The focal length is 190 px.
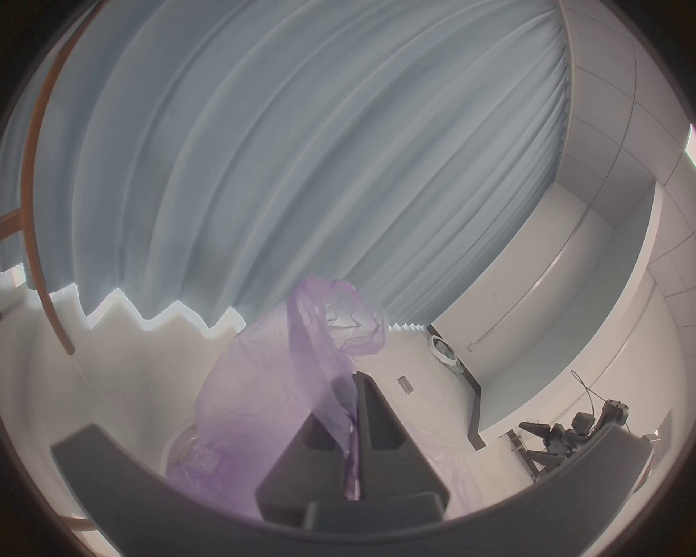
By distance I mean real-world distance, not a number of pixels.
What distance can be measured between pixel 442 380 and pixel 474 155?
5.188ft

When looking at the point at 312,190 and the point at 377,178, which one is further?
the point at 377,178

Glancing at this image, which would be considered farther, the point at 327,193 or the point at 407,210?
the point at 407,210

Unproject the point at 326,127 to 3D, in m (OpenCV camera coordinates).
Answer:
(-0.041, -0.291, 0.298)

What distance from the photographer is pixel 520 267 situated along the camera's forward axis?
162.7 cm

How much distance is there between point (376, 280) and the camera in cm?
86.4

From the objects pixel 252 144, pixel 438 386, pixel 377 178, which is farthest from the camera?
pixel 438 386

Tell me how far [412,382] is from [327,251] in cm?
98.4

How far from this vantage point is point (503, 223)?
46.12 inches

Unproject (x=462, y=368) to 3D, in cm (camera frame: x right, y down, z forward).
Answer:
(129.0, 100.2, 178.9)

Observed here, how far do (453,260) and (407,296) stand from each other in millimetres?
388

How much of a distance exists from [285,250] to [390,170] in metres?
0.409

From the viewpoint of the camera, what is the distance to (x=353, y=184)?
1.432 feet

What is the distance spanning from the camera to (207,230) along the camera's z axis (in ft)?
1.299

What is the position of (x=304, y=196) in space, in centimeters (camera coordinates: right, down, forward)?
(-11.4, -21.6, 46.1)

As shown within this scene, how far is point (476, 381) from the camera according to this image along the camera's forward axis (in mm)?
1785

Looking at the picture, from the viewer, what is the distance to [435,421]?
0.903 m

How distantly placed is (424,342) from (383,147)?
167.9 cm

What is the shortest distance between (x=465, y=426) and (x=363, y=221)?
161.4 cm

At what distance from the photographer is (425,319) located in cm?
168.0

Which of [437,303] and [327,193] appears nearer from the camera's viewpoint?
[327,193]

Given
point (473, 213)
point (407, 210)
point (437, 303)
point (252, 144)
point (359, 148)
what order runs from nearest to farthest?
point (252, 144), point (359, 148), point (407, 210), point (473, 213), point (437, 303)

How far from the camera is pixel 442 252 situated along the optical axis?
972 mm
